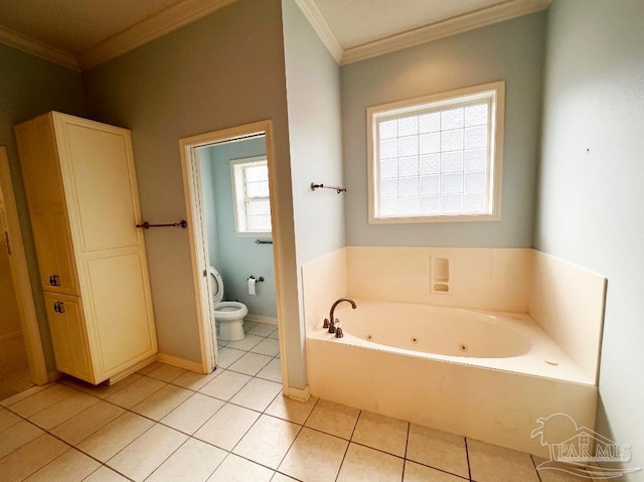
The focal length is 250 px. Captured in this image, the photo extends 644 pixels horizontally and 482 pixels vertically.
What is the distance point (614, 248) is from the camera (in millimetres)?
1091

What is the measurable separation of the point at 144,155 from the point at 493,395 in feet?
9.54

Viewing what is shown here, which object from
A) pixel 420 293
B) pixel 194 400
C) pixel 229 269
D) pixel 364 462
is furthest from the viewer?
pixel 229 269

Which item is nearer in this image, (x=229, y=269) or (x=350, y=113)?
(x=350, y=113)

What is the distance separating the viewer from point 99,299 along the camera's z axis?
1859 millimetres

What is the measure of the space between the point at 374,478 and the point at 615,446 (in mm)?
1051

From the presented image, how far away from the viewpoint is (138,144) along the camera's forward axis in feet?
6.70

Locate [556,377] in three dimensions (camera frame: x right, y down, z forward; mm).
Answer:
(1176, 685, 1244)

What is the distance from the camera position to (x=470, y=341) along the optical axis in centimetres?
201

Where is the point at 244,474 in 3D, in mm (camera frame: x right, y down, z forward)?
(-388, 1162, 1237)

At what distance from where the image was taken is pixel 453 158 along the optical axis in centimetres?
213

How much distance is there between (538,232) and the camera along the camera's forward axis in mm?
1831

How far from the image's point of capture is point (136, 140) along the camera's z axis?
2.04 m

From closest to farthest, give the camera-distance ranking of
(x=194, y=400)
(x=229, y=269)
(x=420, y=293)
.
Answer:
(x=194, y=400), (x=420, y=293), (x=229, y=269)

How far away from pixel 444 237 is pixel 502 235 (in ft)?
1.38

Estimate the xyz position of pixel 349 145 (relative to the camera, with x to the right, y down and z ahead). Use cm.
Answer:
(26, -91, 236)

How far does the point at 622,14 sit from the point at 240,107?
1889 millimetres

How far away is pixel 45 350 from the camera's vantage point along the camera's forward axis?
6.52ft

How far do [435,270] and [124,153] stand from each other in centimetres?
279

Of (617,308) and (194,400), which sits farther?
(194,400)

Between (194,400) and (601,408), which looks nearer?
(601,408)

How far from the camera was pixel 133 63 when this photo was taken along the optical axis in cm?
195

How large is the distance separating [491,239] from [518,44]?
4.68 ft
